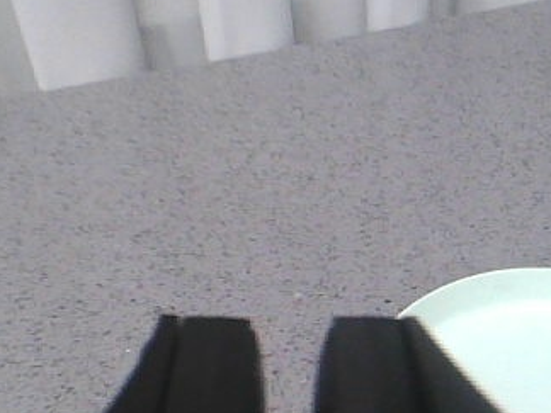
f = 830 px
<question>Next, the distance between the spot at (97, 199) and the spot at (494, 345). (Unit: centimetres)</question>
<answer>26.6 cm.</answer>
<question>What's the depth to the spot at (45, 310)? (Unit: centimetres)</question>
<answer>47.1 cm.</answer>
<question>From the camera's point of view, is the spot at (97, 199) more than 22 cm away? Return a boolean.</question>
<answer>True</answer>
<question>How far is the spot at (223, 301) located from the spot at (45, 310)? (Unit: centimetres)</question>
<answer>10.1 cm.</answer>
